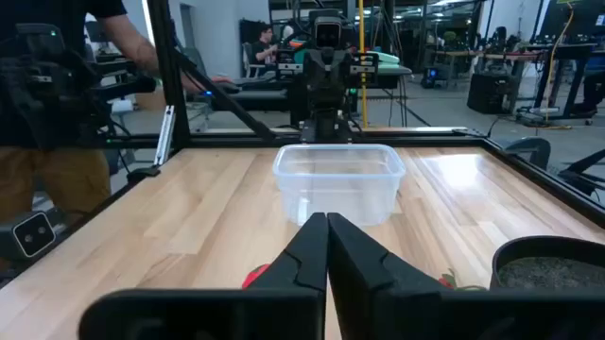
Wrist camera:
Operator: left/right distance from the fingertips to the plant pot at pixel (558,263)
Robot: 17.3 centimetres to the right
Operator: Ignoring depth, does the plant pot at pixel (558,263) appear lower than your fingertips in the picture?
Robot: yes
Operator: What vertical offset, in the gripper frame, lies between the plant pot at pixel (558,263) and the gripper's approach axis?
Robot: 8.1 centimetres down
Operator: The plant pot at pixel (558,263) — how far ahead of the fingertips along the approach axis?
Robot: 8.5 centimetres
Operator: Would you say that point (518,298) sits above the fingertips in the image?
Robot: no
